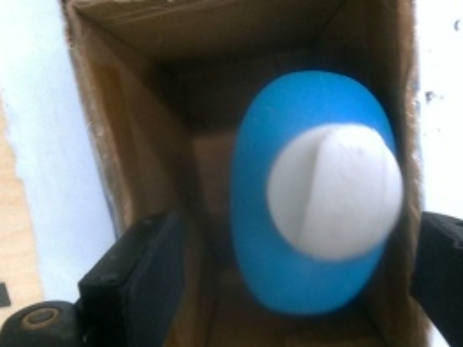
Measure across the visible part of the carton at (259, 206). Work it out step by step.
Actual size ≈ 8.7 cm
Endpoints: (113, 213), (417, 199)
Size in pixels = √((417 − 113)² + (213 − 199)²) = 304 px
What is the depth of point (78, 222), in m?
0.287
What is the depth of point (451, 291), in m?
0.083
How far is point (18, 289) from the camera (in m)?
0.303
